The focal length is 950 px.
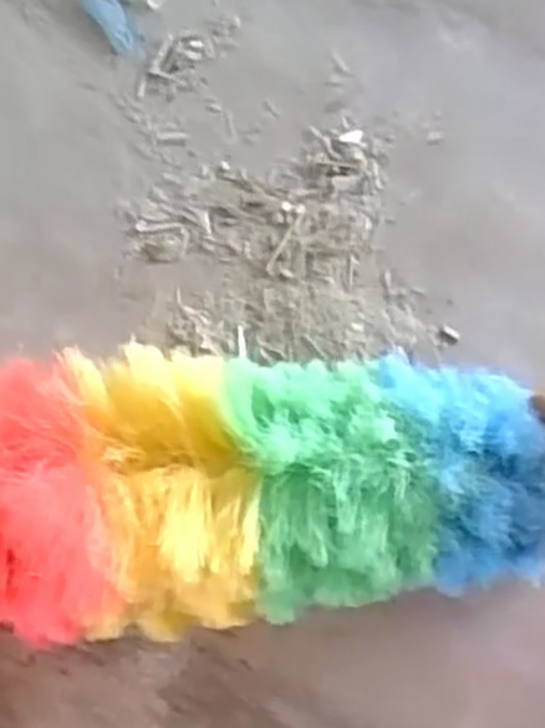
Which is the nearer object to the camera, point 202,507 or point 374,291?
point 202,507

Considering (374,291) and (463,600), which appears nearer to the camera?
(463,600)

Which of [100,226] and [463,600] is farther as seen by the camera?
[100,226]

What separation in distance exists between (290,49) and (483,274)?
0.767ft

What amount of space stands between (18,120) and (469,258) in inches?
13.37

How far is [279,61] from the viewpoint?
0.739m

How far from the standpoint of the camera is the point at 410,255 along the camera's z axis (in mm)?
673

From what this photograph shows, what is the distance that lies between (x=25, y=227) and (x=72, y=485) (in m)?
0.233

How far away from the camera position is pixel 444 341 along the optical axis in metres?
0.648

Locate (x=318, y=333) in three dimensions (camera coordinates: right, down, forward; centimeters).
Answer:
(3.0, -1.9, 64.0)

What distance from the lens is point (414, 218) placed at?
686 mm

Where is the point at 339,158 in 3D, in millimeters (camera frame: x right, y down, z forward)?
(47, -144, 699)

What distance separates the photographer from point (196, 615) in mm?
539

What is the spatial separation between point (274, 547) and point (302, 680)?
9.4cm

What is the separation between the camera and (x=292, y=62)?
0.743m

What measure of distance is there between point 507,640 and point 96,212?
1.297ft

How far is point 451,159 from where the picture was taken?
0.707 m

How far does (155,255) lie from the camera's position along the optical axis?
664 mm

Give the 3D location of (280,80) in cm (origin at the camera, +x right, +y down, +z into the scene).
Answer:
(0.5, -20.9, 73.4)

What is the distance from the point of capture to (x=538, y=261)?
66.8cm

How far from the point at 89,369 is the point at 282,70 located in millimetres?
312
